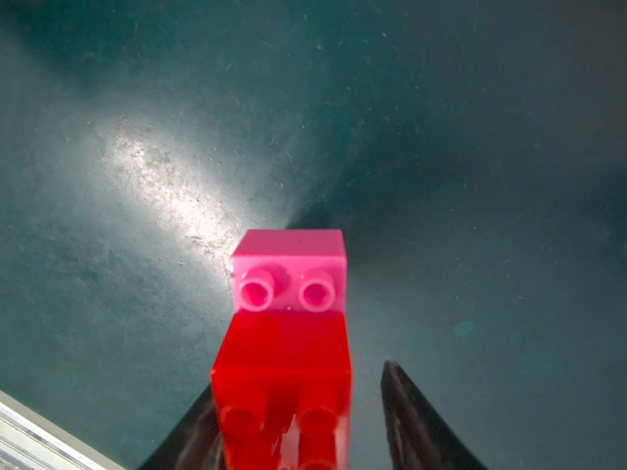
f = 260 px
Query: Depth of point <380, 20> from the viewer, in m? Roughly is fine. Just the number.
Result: 0.13
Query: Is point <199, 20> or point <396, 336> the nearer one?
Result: point <199, 20>
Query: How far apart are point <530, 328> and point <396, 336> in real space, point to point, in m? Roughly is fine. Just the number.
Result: 0.09
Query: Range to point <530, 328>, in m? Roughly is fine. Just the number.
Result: 0.20
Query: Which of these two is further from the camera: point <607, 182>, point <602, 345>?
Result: point <602, 345>
